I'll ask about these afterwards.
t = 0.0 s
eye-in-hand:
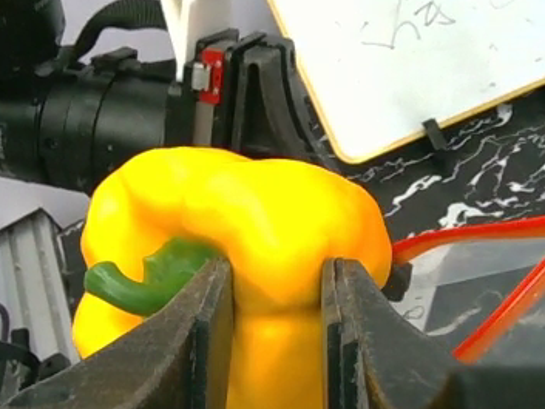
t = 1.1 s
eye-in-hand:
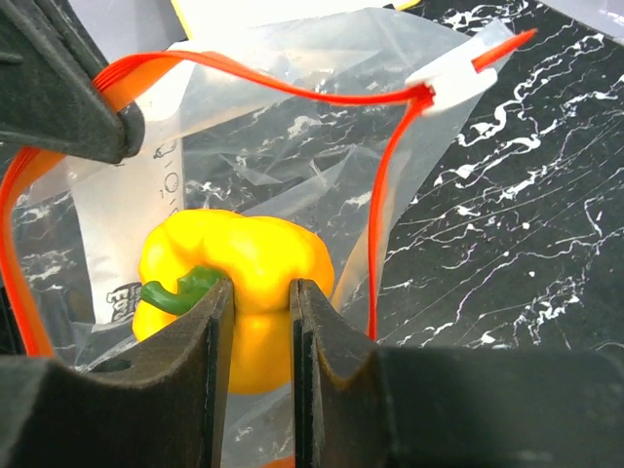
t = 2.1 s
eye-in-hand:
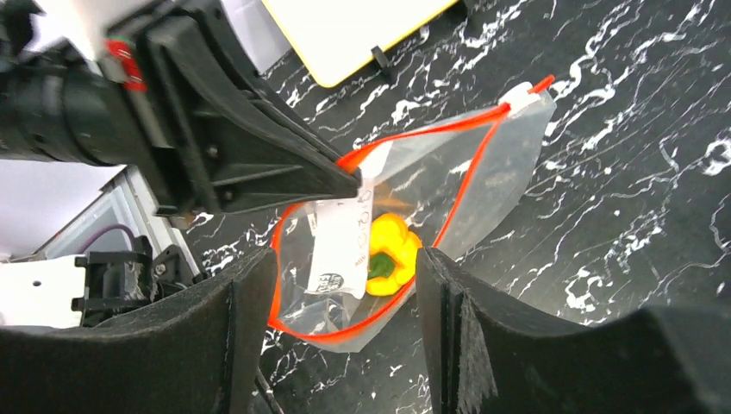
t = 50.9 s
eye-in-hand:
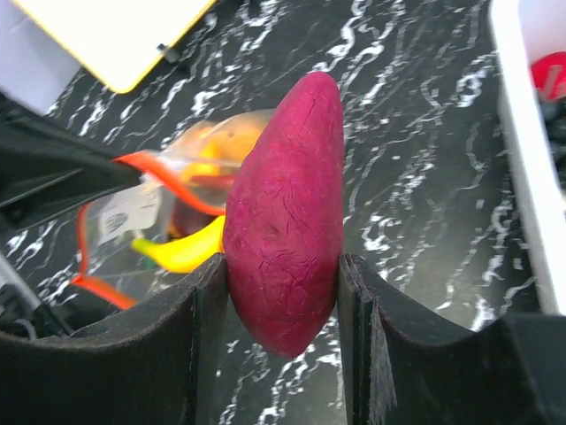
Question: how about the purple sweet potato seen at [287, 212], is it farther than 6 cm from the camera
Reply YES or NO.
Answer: YES

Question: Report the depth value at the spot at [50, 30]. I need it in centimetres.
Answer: About 53.9 cm.

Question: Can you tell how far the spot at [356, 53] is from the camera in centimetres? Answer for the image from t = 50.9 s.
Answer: Looks like 48.0 cm.

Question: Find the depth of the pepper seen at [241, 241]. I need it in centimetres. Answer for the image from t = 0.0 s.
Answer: Depth: 14.5 cm.

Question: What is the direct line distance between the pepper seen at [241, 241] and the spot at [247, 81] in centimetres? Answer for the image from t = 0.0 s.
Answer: It's about 11.8 cm.

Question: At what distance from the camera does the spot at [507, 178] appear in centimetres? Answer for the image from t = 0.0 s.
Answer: 60.8 cm from the camera.

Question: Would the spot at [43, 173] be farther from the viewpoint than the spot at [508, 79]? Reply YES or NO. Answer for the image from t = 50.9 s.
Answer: NO

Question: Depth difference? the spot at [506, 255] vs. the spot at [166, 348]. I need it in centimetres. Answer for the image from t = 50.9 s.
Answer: Just about 28.5 cm.

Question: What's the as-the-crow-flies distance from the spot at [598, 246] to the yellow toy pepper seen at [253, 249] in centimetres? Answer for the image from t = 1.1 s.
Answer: About 36.2 cm apart.

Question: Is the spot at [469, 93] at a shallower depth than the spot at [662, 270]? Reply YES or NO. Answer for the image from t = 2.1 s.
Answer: NO

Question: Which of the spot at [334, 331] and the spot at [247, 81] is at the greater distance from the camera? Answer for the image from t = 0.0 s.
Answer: I think the spot at [247, 81].

